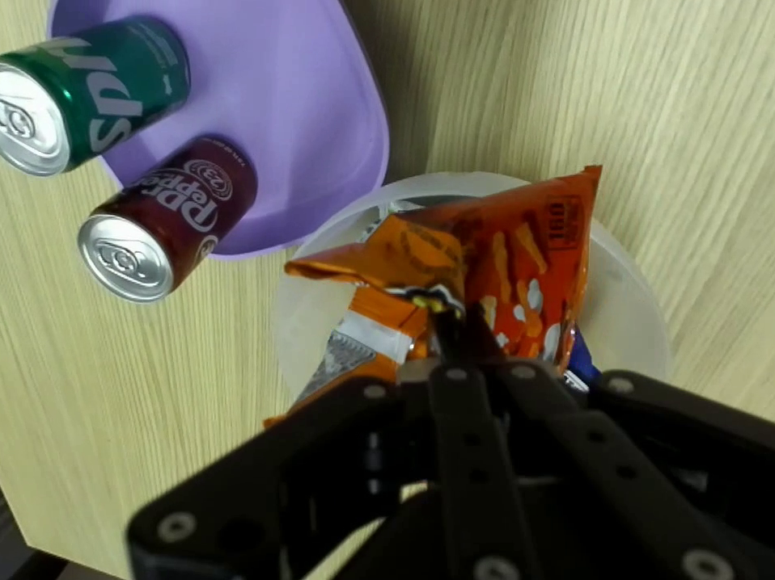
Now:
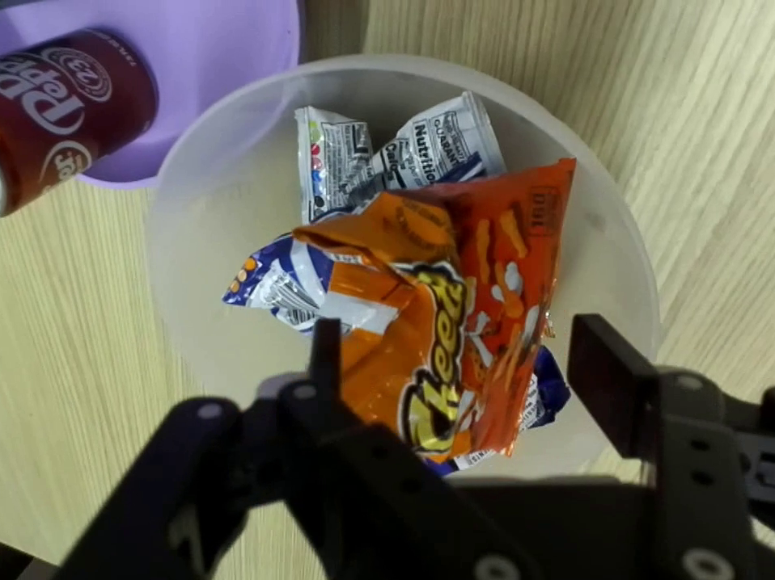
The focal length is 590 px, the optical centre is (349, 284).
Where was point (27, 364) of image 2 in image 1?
[110, 396]
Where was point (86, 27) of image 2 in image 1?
[199, 135]
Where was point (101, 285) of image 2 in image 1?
[188, 329]
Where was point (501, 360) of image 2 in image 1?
hidden
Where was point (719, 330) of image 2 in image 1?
[711, 358]
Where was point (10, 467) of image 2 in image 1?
[82, 486]
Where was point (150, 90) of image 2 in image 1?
[253, 182]
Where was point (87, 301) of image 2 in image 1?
[174, 343]
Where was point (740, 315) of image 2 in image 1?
[727, 346]
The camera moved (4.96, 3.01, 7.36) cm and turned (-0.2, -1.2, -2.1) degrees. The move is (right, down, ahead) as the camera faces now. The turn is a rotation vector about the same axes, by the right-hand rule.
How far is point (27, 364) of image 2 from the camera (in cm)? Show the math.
Match in image 1: (110, 396)
Lens distortion: small
With the camera's turn undone = (110, 396) rotated by (0.2, 1.2, 2.1) degrees = (121, 384)
Disparity in x = 121 - 27 = 94 px
Pixels from centre = 121 - 349 = -228 px
Depth = (focal length × move right - pixels from centre × move ahead) / disparity = (590 × 4.96 - (-228) × 7.36) / 94 = (2926.4 - (-1678.08)) / 94 = 4604.48 / 94 = 49.0 cm
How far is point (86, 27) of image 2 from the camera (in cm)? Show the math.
Match in image 1: (199, 135)
Lens distortion: small
With the camera's turn undone = (199, 135) rotated by (0.2, 1.2, 2.1) degrees = (218, 128)
Disparity in x = 218 - 86 = 132 px
Pixels from centre = 218 - 349 = -131 px
Depth = (focal length × move right - pixels from centre × move ahead) / disparity = (590 × 4.96 - (-131) × 7.36) / 132 = (2926.4 - (-964.16)) / 132 = 3890.56 / 132 = 29.5 cm
